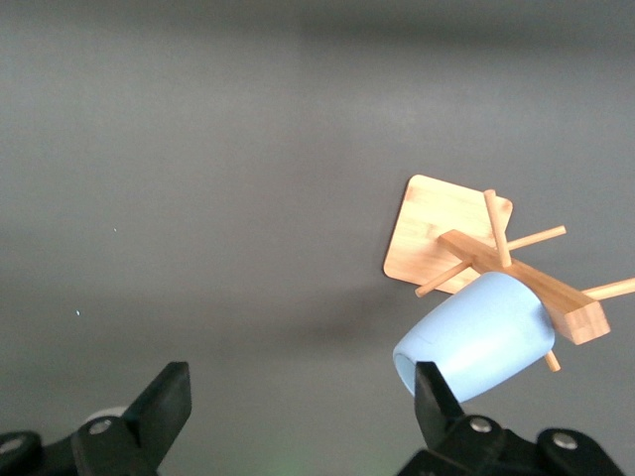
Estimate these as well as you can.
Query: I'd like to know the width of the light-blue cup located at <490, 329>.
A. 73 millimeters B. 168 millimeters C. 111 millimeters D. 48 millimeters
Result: A
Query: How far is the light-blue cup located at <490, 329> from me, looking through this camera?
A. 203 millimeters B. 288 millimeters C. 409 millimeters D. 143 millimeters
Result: B
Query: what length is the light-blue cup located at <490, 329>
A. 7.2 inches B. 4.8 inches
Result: B
